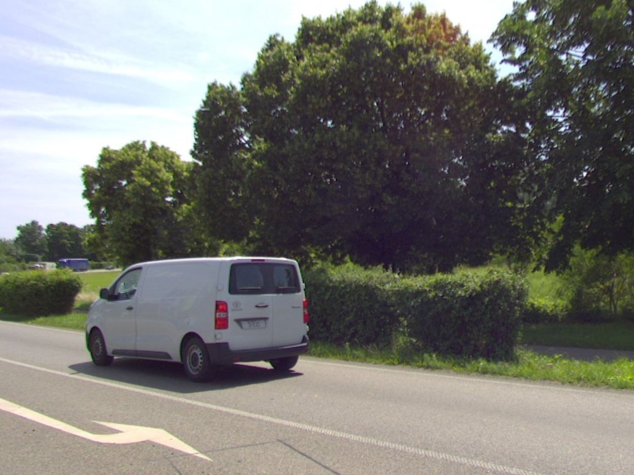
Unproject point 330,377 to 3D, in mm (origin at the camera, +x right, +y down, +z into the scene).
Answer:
(224, 2216, 9895)

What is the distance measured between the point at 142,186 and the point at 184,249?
12.6 feet

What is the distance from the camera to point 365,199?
16.0 m

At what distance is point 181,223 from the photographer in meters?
33.4

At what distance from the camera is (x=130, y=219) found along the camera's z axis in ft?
105

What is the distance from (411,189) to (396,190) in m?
0.98

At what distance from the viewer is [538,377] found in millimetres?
8902

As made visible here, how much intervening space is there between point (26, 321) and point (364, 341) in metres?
19.8

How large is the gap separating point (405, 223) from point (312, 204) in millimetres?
4423

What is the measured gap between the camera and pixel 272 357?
8.73 meters

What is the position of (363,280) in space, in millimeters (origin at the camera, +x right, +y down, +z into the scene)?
(988, 879, 12898)

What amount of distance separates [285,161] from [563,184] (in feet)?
24.8

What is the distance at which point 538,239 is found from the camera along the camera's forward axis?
19.7 m

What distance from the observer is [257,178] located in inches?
648

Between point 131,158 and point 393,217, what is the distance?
21.8m

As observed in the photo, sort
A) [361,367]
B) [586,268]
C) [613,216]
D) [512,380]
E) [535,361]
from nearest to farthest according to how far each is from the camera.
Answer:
[512,380], [535,361], [361,367], [613,216], [586,268]

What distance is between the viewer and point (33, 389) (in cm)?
968

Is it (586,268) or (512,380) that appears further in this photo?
(586,268)

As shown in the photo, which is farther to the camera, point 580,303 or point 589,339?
point 580,303

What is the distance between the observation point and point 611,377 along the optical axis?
842cm

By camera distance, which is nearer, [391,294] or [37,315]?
[391,294]

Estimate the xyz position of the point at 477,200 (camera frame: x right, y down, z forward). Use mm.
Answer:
(5233, -1186, 19772)

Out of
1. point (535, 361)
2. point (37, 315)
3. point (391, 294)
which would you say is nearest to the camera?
point (535, 361)
